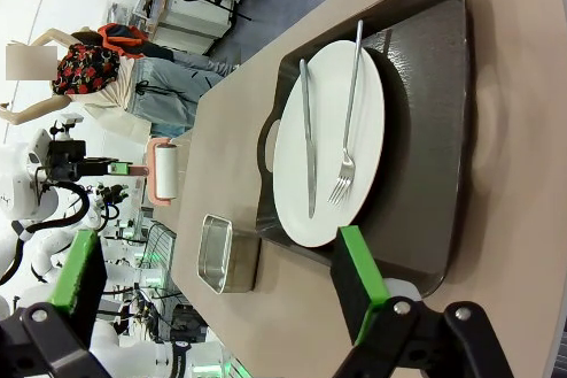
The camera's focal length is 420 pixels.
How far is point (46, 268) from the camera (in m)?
1.977
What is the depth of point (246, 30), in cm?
368.1
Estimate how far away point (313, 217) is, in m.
0.501
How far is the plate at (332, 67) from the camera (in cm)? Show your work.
True size ≈ 25.3 cm
Opposite edges: (308, 246), (349, 41)
Size in pixels = √((349 - 308)² + (246 - 41)²) = 209 px
Distance from the camera = focal length · true size / size in pixels = 420 · 25.3 / 209 = 50.8 cm
